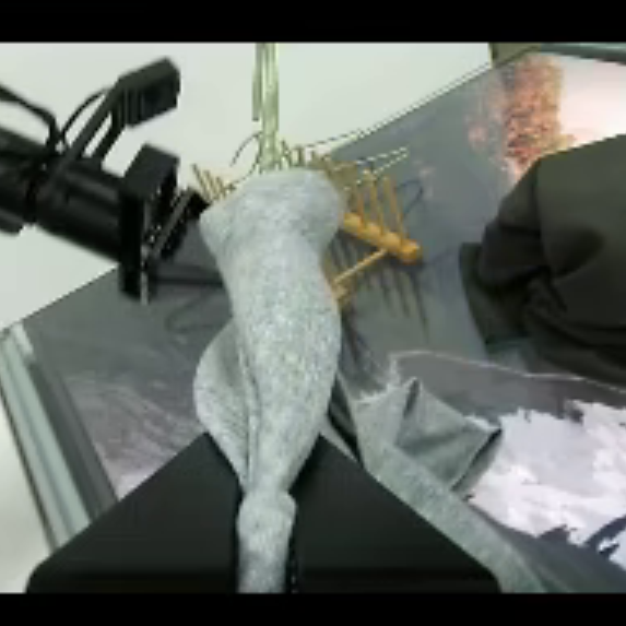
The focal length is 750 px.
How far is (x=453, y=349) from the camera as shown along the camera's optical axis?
2.607 ft

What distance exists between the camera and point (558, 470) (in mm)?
624

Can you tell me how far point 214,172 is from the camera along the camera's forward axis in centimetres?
127.7

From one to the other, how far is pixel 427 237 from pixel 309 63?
45.9cm

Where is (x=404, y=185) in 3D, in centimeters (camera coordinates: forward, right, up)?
(115.1, 13.6, 19.1)

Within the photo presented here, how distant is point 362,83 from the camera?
134.8cm

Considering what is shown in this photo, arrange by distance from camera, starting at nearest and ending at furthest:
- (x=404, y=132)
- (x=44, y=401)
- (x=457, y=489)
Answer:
(x=457, y=489) < (x=44, y=401) < (x=404, y=132)

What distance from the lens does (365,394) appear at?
0.769m

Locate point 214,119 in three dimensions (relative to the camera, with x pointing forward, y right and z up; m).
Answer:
(1.250, -0.163, 0.319)

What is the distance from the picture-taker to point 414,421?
2.181 feet

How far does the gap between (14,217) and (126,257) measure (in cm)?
9.0

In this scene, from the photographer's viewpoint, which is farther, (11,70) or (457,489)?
(11,70)

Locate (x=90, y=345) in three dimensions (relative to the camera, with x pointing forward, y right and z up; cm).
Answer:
(99.3, -30.0, -4.4)

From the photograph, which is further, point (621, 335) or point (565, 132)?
point (565, 132)

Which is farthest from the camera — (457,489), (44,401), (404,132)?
(404,132)

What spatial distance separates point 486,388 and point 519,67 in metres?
0.871

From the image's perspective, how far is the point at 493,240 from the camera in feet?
2.719

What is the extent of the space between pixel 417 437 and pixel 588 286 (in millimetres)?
207

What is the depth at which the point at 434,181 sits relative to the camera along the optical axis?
1130 mm

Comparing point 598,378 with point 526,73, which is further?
point 526,73

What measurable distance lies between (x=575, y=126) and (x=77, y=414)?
812 mm

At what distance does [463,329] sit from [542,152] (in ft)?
1.343

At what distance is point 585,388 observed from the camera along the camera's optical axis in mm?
695
